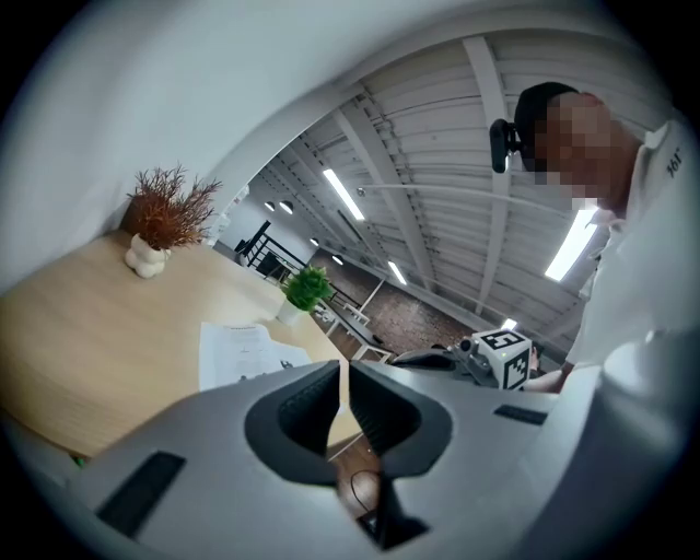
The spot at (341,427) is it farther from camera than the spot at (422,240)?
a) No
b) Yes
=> a
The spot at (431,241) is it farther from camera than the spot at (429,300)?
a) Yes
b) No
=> b
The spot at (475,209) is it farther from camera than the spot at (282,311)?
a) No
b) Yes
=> b
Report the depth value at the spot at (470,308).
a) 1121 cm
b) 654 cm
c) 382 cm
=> c
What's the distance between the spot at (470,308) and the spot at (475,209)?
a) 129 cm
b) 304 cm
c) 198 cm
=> b
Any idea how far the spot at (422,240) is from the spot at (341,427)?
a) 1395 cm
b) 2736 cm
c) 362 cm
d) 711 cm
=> c
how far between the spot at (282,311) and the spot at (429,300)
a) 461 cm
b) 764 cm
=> a
